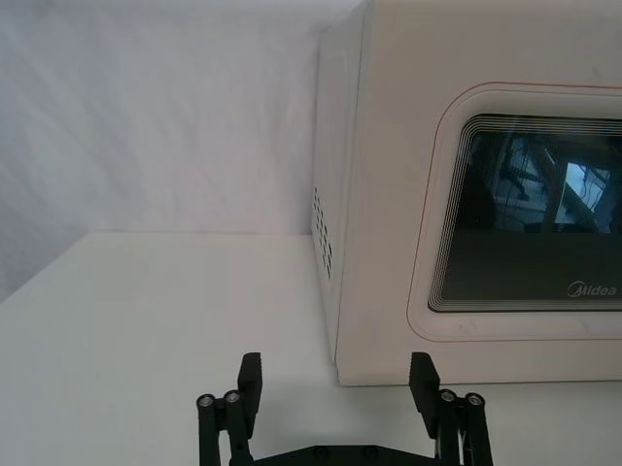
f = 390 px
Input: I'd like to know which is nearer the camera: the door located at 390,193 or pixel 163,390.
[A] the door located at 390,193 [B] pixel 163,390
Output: A
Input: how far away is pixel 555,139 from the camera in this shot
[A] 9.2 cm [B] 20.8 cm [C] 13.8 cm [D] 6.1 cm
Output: B
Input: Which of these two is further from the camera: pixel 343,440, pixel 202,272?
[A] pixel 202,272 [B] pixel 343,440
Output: A
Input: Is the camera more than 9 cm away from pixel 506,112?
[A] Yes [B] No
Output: A
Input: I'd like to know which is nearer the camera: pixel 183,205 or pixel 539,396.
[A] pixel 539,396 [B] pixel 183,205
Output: A
